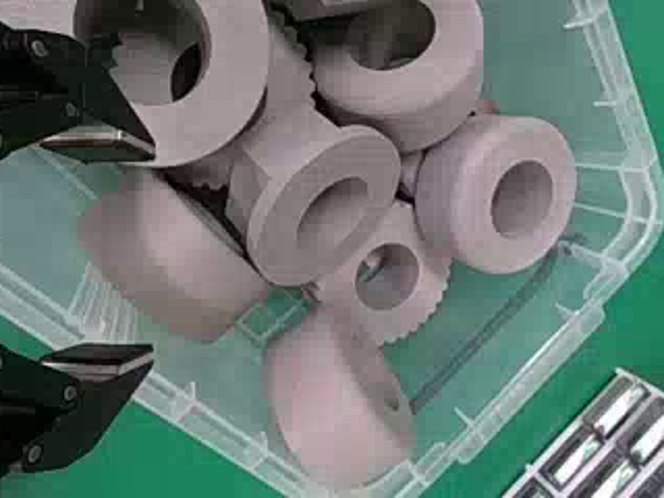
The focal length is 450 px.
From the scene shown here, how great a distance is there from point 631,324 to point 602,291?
32.0 centimetres

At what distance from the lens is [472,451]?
274mm

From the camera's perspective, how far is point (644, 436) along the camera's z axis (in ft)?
1.505

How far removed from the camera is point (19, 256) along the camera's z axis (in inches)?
6.56

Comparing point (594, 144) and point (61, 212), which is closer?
point (61, 212)

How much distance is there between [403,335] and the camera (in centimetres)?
33.1

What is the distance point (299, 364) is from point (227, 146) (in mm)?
122

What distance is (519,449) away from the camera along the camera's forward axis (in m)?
0.511

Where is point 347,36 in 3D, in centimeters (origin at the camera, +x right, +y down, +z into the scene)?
(0.9, -12.0, 25.2)

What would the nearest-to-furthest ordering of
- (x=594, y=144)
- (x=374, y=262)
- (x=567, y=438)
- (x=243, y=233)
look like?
(x=243, y=233)
(x=594, y=144)
(x=374, y=262)
(x=567, y=438)

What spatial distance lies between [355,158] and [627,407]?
47.3 centimetres

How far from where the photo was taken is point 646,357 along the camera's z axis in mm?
551

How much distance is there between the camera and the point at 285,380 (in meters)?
0.230

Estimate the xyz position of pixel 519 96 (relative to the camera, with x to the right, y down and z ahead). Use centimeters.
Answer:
(12.0, -9.7, 28.2)

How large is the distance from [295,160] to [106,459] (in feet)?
0.921

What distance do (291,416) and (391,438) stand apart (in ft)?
0.166

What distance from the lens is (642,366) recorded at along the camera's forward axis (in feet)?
1.809

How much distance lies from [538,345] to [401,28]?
0.691 ft

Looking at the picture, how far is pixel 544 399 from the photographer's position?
1.649 feet

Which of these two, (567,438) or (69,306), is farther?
(567,438)

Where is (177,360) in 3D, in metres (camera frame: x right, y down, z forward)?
(-0.071, 0.051, 0.208)

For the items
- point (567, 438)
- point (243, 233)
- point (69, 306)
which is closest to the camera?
point (69, 306)
